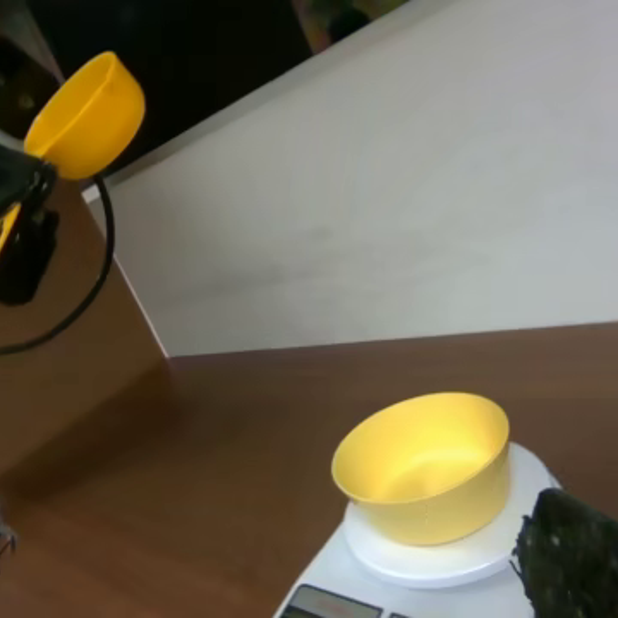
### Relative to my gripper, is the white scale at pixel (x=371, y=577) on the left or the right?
Right

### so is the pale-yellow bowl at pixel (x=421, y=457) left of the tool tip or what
No

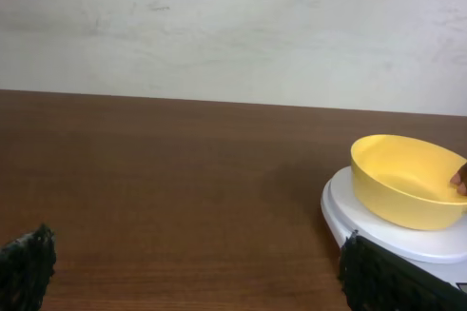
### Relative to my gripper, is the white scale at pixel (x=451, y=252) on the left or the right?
Right

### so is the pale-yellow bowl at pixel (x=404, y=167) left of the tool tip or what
No

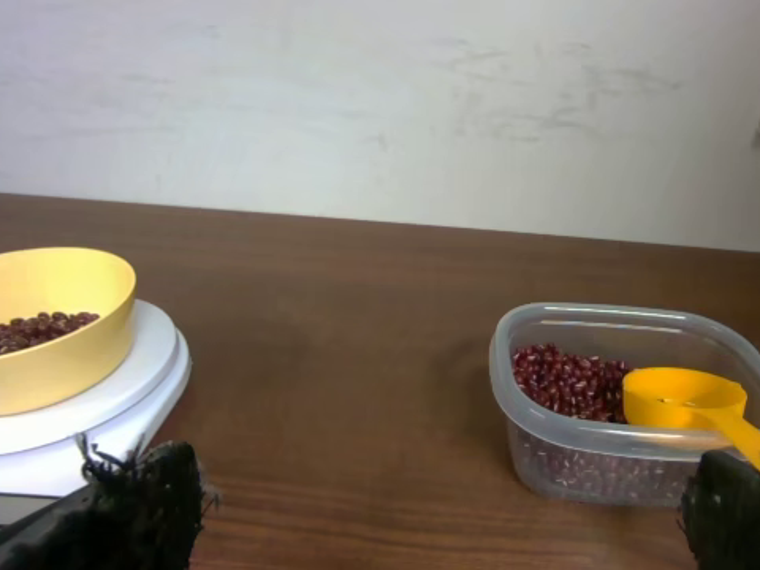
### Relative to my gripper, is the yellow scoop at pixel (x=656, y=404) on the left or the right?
Right

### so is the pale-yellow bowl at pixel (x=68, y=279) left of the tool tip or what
Yes

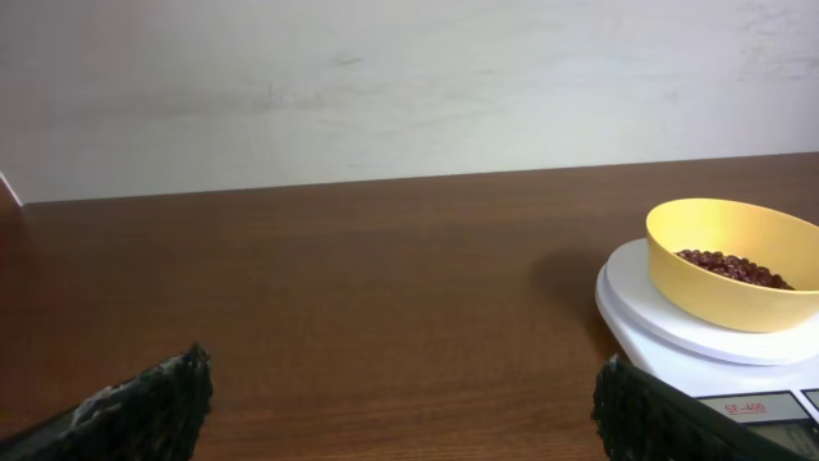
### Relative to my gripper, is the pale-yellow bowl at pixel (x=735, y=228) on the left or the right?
Right

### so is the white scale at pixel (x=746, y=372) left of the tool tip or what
No

